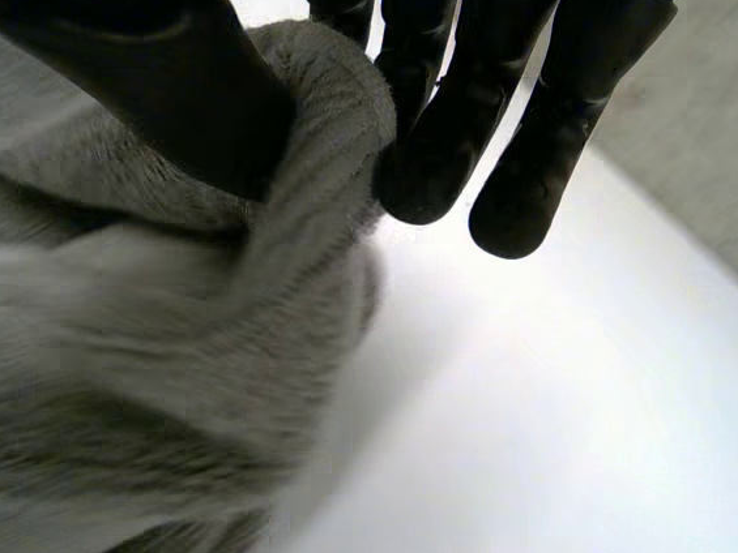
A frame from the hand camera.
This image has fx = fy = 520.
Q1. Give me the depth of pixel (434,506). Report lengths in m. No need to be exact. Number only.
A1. 0.25

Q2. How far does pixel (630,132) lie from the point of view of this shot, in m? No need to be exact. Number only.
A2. 0.61

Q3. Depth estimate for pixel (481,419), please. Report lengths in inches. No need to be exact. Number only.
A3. 12

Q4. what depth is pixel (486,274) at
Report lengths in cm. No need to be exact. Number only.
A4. 38

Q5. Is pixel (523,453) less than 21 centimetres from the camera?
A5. No.

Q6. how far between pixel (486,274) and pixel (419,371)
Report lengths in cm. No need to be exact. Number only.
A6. 12

